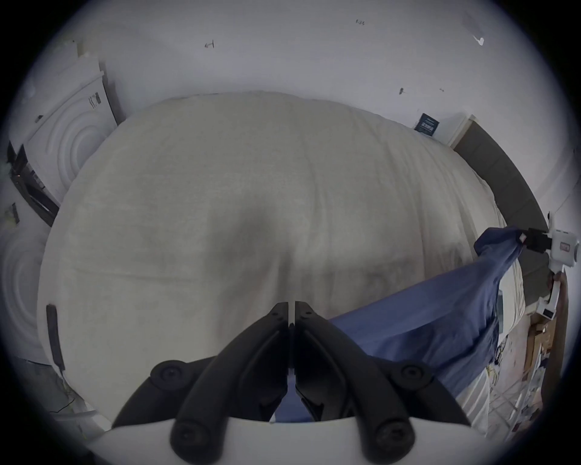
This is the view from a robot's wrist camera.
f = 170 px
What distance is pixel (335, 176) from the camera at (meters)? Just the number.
0.346
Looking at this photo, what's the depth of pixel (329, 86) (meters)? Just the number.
0.630
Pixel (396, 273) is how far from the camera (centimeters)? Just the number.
26.0
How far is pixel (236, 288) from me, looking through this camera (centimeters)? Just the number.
22.1
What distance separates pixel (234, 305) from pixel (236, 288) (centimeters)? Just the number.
2.4
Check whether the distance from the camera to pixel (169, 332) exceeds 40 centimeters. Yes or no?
No.
